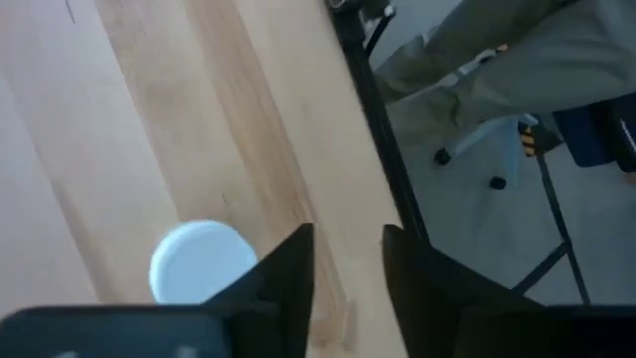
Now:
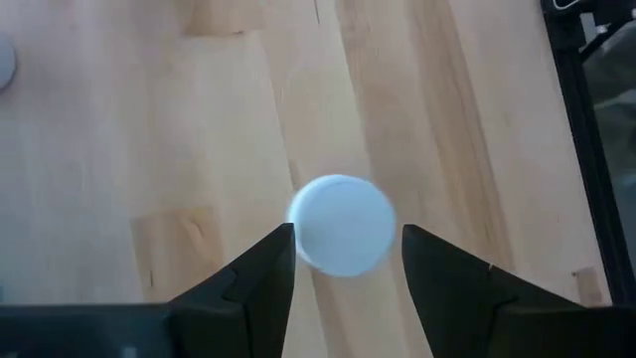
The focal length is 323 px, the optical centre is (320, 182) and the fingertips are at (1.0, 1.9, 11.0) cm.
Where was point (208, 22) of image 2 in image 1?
out of view
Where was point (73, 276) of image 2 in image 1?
out of view
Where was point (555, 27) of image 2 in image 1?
[339, 22]
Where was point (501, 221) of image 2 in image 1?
[311, 207]
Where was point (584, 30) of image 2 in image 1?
[362, 25]
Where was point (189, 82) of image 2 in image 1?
out of view
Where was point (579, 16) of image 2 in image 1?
[358, 13]
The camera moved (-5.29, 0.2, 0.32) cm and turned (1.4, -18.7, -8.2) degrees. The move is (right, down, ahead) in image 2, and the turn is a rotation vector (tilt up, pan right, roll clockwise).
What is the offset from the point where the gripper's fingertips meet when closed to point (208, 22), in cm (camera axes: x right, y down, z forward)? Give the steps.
Match in image 1: out of view, so can't triangulate
Estimated depth ≈ 17.8 cm
Right of the camera ≈ -6.3 cm
Down from the camera ≈ -8.9 cm
From the fingertips = (right, down, depth) - fingertips = (-6.3, -8.9, 17.8) - (1.0, 1.9, 11.0) = (-7.3, -10.8, 6.8) cm
Between the fingers? no
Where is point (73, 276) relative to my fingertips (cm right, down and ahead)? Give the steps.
Match in image 1: out of view, so can't triangulate
Estimated depth ≈ 16.0 cm
Right of the camera ≈ -12.5 cm
Down from the camera ≈ 4.8 cm
From the fingertips = (right, down, depth) - fingertips = (-12.5, 4.8, 16.0) - (1.0, 1.9, 11.0) = (-13.5, 2.9, 5.0) cm
Between the fingers? no
